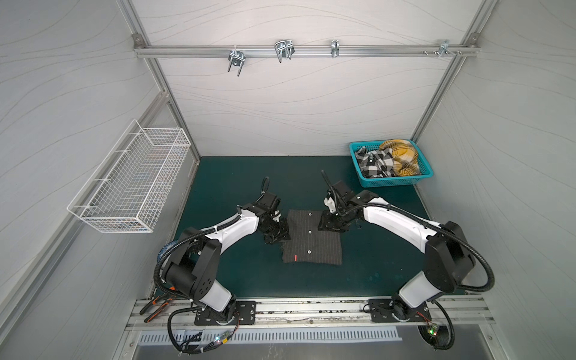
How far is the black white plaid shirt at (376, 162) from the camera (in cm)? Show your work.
Edge pixels: (358, 162), (394, 162)
Real size ≈ 18.1 cm
Size in pixels = 394 − 358 = 36 px
Focal length ≈ 220 px
Depth = focal length × real size ÷ size in pixels = 220 × 18.1 ÷ 36 = 110.6 cm
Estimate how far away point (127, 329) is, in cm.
72.1
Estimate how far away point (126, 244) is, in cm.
73.1
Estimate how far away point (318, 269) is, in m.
0.851
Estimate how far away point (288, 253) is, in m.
0.857
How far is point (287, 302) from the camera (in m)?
0.782
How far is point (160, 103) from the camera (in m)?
0.890
